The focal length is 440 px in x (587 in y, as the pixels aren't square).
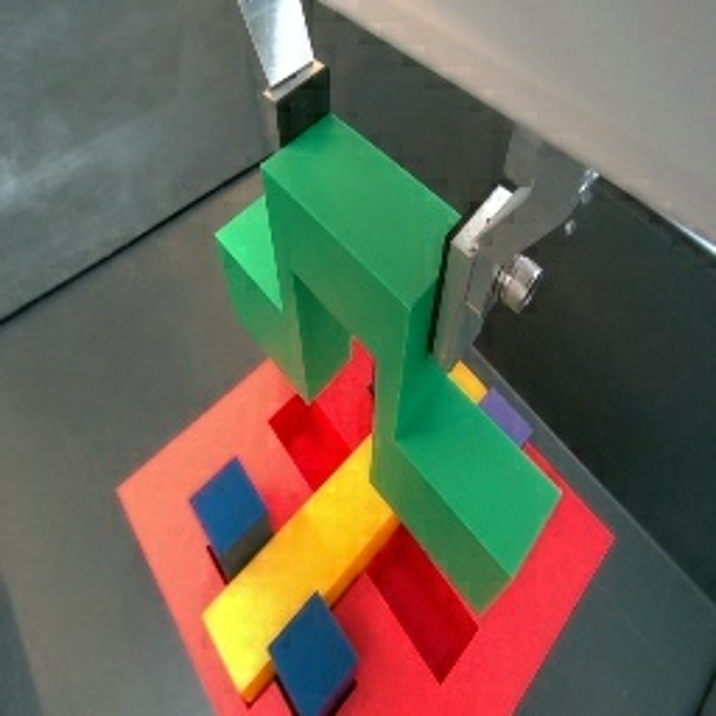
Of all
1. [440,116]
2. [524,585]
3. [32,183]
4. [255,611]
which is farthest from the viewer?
[32,183]

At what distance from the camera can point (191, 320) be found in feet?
1.34

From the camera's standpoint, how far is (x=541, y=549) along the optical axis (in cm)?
27.2

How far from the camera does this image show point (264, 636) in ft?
0.72

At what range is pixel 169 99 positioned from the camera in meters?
0.46

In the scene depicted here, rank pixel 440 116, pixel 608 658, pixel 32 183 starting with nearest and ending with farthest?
pixel 608 658 → pixel 440 116 → pixel 32 183

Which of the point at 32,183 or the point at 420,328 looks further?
the point at 32,183

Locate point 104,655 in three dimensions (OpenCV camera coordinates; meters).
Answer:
(-0.162, 0.148, 0.286)

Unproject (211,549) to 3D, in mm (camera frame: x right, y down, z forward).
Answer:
(-87, 90, 271)

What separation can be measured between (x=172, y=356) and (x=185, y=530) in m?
0.16

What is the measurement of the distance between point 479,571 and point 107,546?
0.927 ft

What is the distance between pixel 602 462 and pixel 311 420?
23.2cm

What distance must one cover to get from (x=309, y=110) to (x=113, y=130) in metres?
0.39

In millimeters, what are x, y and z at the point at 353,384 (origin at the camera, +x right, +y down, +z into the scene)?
(3, 15, 321)

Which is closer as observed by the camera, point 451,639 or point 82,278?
point 451,639

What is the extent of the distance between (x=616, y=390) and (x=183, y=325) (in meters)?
0.36

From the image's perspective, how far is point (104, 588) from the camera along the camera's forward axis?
0.30 m

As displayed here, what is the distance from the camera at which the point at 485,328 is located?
39.2 cm

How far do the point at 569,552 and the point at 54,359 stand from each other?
0.43m

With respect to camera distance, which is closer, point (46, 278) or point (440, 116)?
point (440, 116)

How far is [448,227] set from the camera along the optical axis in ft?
0.40

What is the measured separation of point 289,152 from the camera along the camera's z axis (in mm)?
139

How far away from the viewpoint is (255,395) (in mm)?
315
